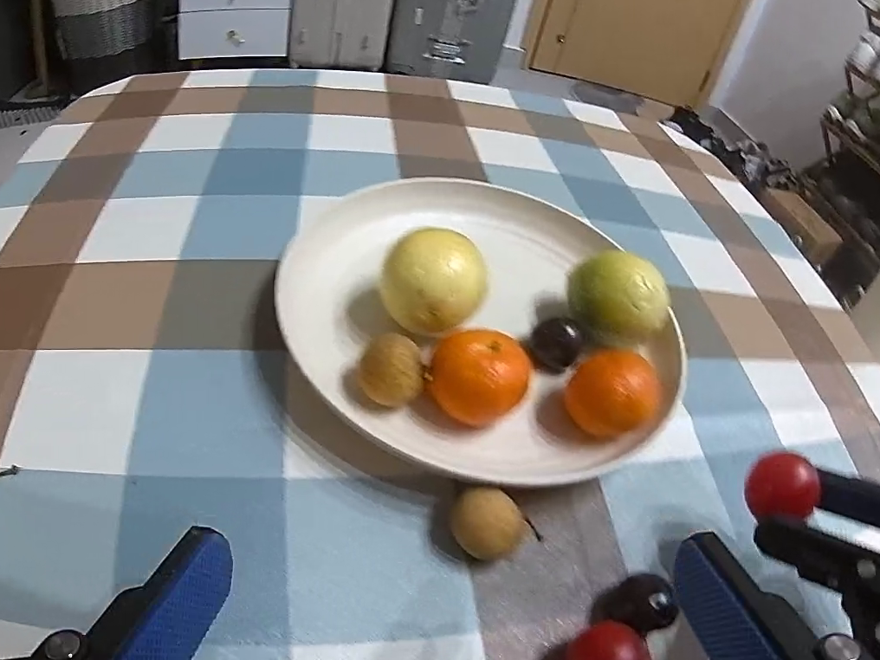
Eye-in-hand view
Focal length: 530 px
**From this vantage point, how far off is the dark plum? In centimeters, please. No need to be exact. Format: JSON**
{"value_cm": 17}

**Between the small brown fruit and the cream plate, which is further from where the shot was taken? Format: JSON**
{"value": "cream plate"}

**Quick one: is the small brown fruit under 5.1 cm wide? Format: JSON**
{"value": true}

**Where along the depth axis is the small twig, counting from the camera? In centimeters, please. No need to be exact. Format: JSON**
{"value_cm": 16}

